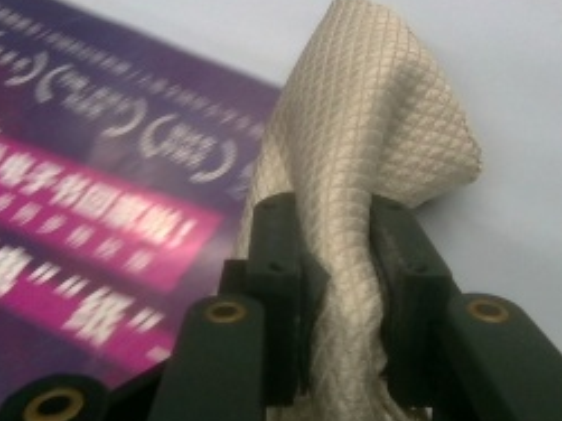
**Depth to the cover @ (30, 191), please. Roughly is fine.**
14 cm

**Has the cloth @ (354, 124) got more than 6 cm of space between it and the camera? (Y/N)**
Y

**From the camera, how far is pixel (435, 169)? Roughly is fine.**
10 cm

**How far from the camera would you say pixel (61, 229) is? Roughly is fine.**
13 cm

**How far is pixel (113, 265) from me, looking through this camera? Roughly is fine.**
12 cm

